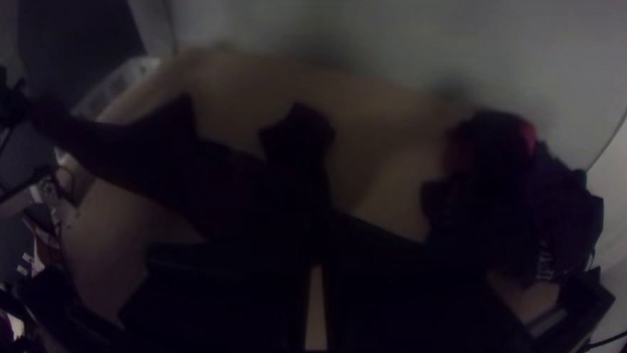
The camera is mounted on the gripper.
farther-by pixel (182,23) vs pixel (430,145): 47.1 cm
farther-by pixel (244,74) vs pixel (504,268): 36.7 cm
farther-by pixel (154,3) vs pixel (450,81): 32.6 cm
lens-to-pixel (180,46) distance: 102.7 cm
